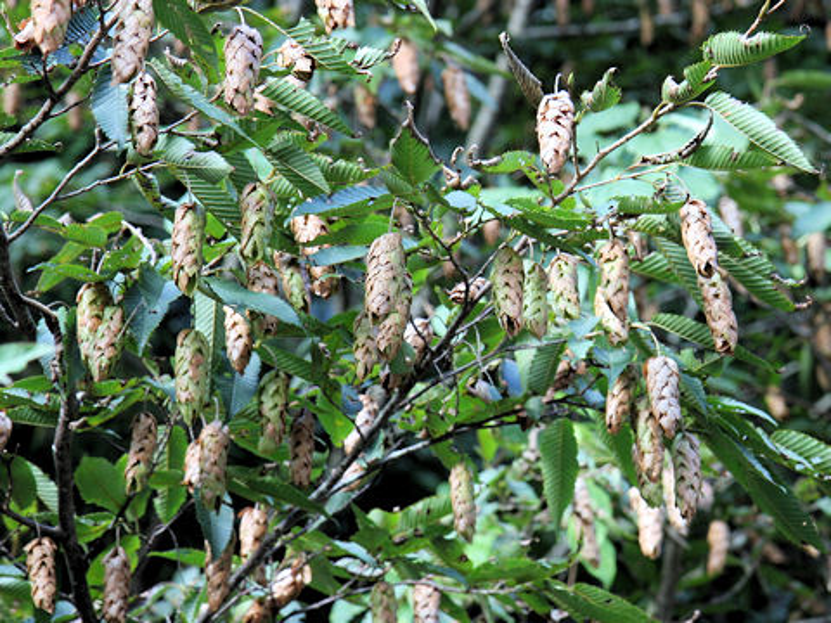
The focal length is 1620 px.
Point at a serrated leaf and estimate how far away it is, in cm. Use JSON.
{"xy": [764, 490], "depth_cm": 91.4}
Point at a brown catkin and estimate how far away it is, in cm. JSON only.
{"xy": [613, 291], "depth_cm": 82.6}
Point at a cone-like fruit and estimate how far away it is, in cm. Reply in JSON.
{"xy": [388, 293], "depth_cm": 78.8}
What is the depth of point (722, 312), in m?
0.817
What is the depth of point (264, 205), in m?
0.804
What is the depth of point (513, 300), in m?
0.815
